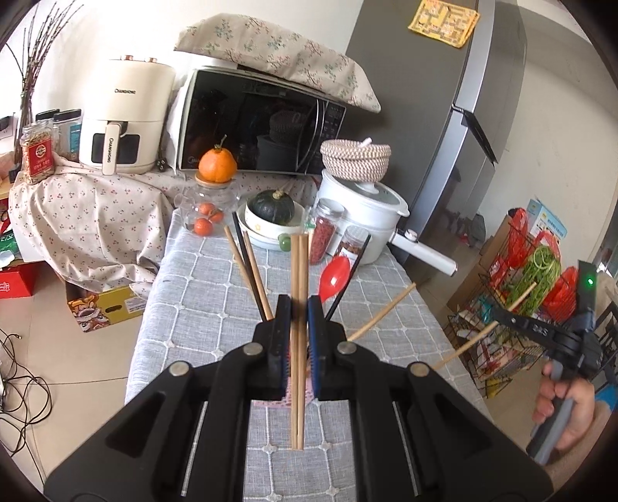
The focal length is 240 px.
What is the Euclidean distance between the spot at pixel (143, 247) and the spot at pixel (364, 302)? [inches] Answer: 22.5 inches
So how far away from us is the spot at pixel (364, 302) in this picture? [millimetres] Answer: 488 millimetres
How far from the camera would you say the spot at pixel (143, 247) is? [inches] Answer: 21.2 inches
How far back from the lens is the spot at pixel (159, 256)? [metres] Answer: 0.557 metres
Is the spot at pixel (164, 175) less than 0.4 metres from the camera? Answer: No
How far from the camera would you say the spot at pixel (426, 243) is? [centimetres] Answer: 77.7 centimetres
